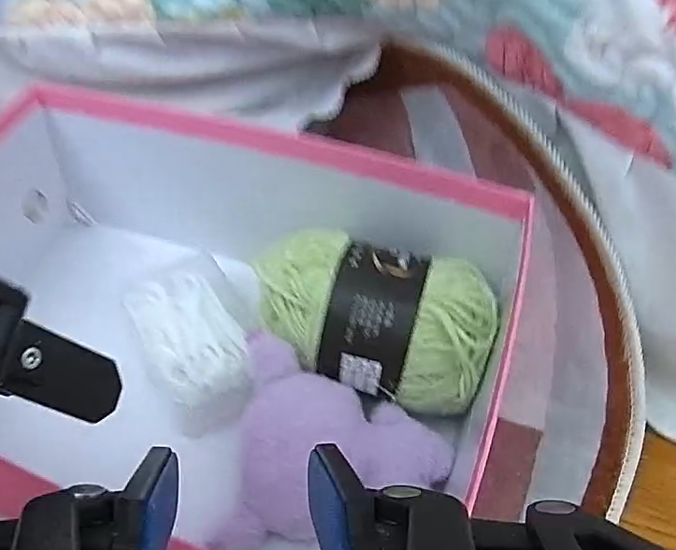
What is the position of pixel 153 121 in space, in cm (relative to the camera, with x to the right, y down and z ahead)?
(-9.7, -8.3, 35.7)

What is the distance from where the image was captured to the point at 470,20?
30.9cm

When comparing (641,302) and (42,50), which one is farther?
(42,50)

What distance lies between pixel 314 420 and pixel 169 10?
0.255 m

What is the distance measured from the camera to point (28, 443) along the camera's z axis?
0.338 m

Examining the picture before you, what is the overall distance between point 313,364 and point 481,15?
7.20 inches

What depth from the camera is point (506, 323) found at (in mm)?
289

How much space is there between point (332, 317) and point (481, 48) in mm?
149

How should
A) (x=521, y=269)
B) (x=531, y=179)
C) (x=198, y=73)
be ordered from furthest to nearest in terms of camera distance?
(x=198, y=73) > (x=531, y=179) > (x=521, y=269)

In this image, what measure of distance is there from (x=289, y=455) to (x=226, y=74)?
0.837 ft

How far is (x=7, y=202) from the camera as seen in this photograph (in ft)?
1.221

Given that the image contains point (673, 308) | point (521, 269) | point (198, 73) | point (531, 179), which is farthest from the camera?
point (198, 73)

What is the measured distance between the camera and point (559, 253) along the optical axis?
35.2 centimetres

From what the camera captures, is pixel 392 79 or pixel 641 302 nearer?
pixel 641 302

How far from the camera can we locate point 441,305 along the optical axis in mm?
317

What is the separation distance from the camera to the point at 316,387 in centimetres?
32.7

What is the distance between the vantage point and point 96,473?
1.090ft

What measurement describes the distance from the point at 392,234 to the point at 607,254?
0.361ft

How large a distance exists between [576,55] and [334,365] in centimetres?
18.0

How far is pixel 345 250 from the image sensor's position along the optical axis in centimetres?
34.0

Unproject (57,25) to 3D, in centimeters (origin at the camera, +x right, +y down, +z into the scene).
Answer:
(-17.5, -16.3, 40.3)

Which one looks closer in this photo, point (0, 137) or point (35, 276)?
point (0, 137)

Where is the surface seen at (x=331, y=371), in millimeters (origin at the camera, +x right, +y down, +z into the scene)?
(-3, 46, 332)
